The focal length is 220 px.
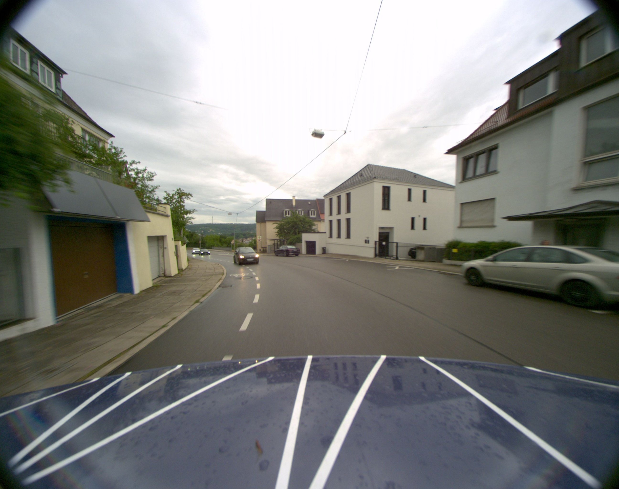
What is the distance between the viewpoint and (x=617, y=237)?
7.30 m

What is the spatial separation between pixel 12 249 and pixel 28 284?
0.69 m

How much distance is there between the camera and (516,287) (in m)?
6.38

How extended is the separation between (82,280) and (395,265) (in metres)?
15.6

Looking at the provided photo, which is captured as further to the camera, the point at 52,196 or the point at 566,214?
the point at 566,214

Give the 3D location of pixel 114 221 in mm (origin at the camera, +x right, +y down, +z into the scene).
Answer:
(-5124, -662, 5687)

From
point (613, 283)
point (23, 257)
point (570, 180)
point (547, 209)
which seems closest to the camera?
point (23, 257)

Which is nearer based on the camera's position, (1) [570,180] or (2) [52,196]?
(2) [52,196]

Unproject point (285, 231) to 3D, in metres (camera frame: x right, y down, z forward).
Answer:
(-4.56, -2.78, 39.84)

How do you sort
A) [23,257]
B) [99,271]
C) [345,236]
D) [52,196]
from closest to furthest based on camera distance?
[52,196]
[23,257]
[99,271]
[345,236]

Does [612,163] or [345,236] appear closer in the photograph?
[612,163]

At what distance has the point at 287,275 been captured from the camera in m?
11.8

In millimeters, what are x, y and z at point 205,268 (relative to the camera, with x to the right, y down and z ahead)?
(-7532, 1552, 15471)

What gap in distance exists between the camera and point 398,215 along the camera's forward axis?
21914mm

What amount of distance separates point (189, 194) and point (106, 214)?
42.9 ft

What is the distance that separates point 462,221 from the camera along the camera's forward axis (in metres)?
14.5

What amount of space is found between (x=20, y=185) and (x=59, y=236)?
2736mm

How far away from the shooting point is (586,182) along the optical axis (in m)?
8.55

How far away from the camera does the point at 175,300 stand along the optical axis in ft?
22.6

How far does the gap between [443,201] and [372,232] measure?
1009 cm

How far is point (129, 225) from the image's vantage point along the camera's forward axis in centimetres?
661

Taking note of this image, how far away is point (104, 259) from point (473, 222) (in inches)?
712

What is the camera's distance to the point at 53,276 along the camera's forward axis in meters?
4.86
